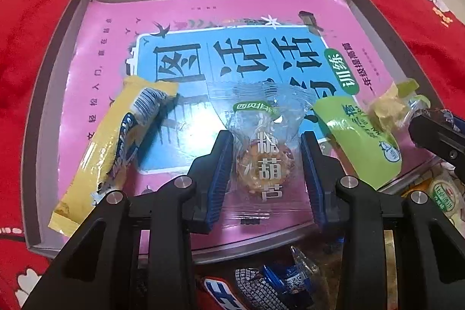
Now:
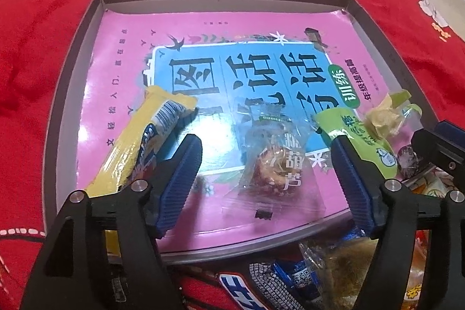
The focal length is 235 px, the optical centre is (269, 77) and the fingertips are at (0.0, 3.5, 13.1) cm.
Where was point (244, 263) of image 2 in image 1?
[230, 269]
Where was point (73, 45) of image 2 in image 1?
[54, 36]
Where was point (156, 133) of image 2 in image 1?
[136, 123]
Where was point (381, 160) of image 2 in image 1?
[384, 155]
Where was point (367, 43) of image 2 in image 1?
[365, 26]
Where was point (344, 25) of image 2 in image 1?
[341, 8]
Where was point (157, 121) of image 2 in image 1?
[135, 110]
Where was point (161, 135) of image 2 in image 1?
[141, 125]
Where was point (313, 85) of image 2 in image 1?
[308, 70]
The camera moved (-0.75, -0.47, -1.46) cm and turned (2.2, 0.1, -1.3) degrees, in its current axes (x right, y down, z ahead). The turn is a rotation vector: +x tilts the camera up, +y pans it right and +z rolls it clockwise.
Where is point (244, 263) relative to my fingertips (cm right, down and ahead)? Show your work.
In image 1: (230, 269)
Lens distortion: too large to triangulate
Depth by eye: about 9.0 cm
Right of the camera: about -1.2 cm
Down from the camera: about 9.4 cm
From the fingertips = (right, down, depth) - fingertips = (-1.2, 9.4, 9.0) - (0.0, 3.5, 13.1) = (-1.2, 5.9, -4.1) cm
Would the fingertips close on that exact spot? no
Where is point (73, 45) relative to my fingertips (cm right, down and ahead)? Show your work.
In image 1: (54, 36)
Lens distortion: too large to triangulate
Depth by eye: about 13.4 cm
Right of the camera: about -15.2 cm
Down from the camera: about -2.5 cm
From the fingertips = (right, down, depth) - fingertips = (-15.2, -2.5, 13.4) - (0.0, 3.5, 13.1) = (-15.2, -6.0, 0.3) cm
Would the fingertips close on that exact spot? no
